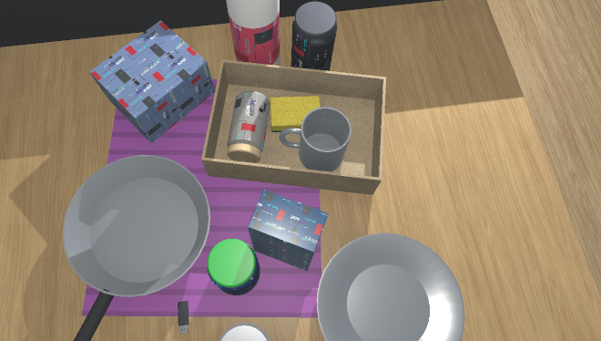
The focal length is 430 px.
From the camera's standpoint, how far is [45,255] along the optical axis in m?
0.72

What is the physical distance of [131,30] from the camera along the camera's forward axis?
1.05 metres

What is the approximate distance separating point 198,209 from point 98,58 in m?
0.39

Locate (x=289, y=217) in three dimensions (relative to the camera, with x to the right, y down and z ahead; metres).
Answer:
(-0.016, 0.064, 0.591)

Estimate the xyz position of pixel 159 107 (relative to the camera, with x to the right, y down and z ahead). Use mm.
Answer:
(-244, -109, 742)

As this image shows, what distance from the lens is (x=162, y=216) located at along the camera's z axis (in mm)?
746

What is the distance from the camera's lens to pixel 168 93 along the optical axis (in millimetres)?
733

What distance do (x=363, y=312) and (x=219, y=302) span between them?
237mm

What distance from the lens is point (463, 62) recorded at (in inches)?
35.34

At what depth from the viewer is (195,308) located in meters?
0.70

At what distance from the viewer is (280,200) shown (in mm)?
600

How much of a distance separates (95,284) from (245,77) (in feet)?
1.46

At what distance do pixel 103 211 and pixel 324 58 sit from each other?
477 millimetres

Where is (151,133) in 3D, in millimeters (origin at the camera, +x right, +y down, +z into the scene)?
(-271, -67, 778)

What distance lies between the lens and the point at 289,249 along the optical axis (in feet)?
2.02

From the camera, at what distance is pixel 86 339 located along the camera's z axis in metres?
0.62
